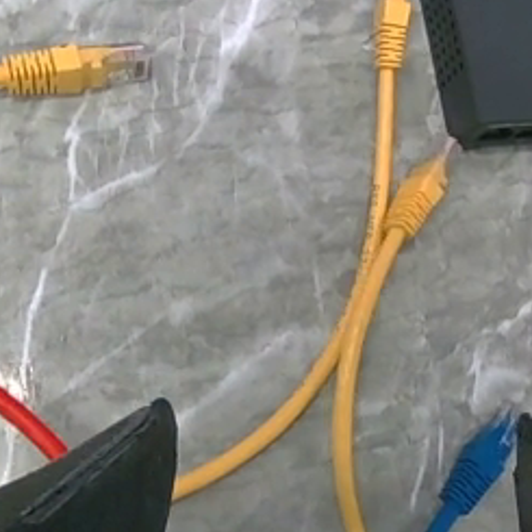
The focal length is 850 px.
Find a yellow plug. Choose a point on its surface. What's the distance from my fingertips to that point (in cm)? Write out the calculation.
Where the fingertips would meet: pixel (343, 430), depth ≈ 14.9 cm
Yellow plug: pixel (68, 68), depth ≈ 25.3 cm
Ahead = object depth - fingertip depth = 25.3 - 14.9 = 10.4 cm
Right of the fingertips ≈ -8.7 cm
Down from the fingertips ≈ -9.6 cm
Distance = √(ahead² + right² + down²) = √(10.4² + (-8.7)² + (-9.6)²) = 16.6 cm
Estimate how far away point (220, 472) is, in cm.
25.6
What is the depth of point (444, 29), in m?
0.299
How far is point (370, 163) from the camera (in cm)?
29.7
